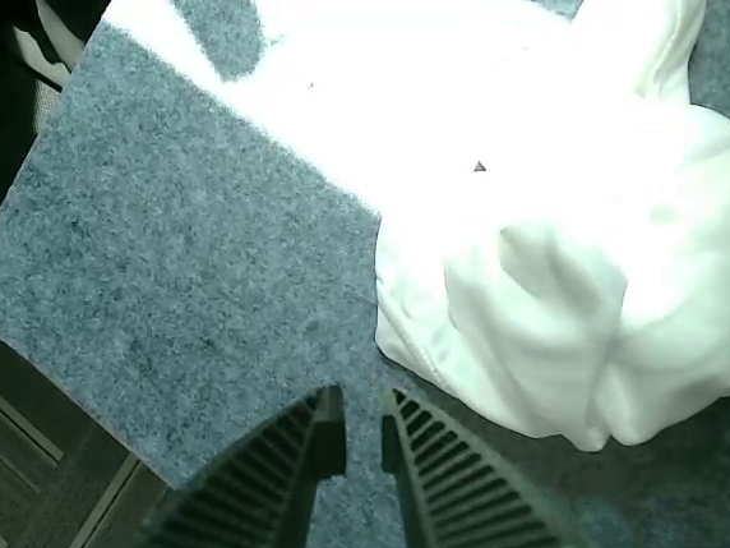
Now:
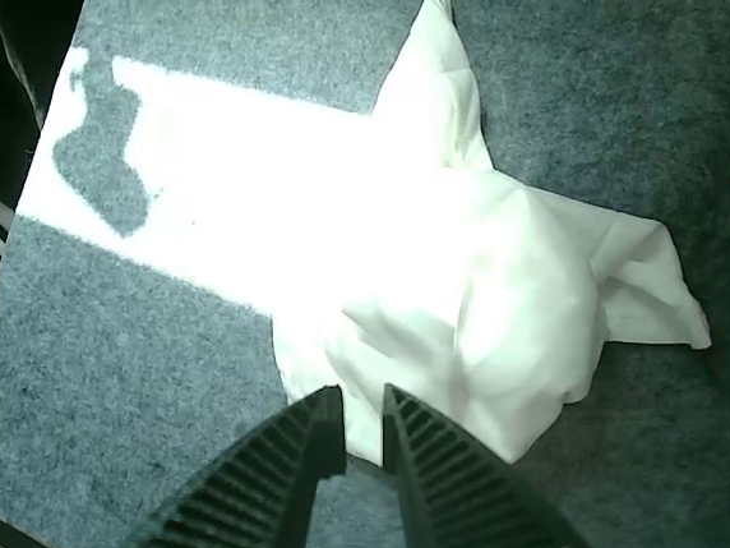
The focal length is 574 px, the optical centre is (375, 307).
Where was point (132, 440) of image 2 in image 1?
[186, 308]
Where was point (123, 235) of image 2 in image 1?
[224, 78]
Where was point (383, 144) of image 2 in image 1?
[574, 47]
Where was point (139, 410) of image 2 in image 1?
[201, 279]
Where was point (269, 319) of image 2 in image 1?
[375, 218]
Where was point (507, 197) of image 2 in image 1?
out of view
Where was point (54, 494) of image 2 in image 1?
[86, 344]
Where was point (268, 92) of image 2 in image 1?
out of view
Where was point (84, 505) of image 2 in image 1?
[119, 364]
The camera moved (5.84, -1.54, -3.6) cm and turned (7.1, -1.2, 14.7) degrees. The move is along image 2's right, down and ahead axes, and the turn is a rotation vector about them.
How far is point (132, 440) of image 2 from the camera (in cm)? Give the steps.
Match in image 1: (186, 308)
Lens distortion: small
Without the rotation = (186, 308) rotated by (-7.1, 1.2, -14.7) degrees = (212, 425)
Parallax in x = 212 - 132 = 80 px
Pixels from centre = 212 - 375 = -163 px
Depth = (focal length * move right - pixels from centre * move ahead) / parallax = (574 * 5.84 - (-163) * (-3.6)) / 80 = (3352.16 - 586.8) / 80 = 2765.36 / 80 = 34.6 cm
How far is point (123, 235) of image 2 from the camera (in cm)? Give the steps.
Match in image 1: (224, 78)
Lens distortion: small
Without the rotation = (224, 78) rotated by (-7.1, 1.2, -14.7) degrees = (200, 199)
Parallax in x = 200 - 123 = 77 px
Pixels from centre = 200 - 375 = -175 px
Depth = (focal length * move right - pixels from centre * move ahead) / parallax = (574 * 5.84 - (-175) * (-3.6)) / 77 = (3352.16 - 630) / 77 = 2722.16 / 77 = 35.4 cm
